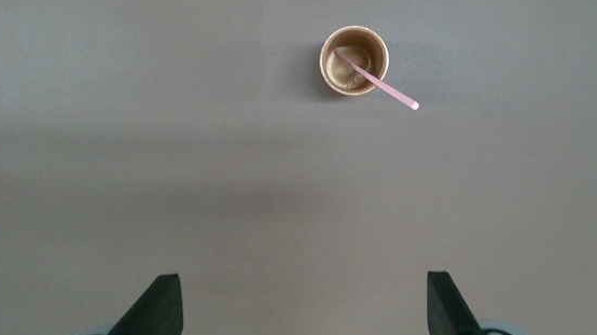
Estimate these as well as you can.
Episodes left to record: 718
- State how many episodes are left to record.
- 718 episodes
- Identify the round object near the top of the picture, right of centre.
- A small tan cup
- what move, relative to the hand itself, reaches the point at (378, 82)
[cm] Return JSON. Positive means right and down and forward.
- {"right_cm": 6.7, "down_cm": -7.6, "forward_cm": 32.7}
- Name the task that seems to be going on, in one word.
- Grasping
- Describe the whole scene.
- A small tan cup with a thin pink stick leaning in it stands on a plain grey surface, seen from above. Two dark gripper fingers reach in from the bottom edge, and neither is touching the cup.
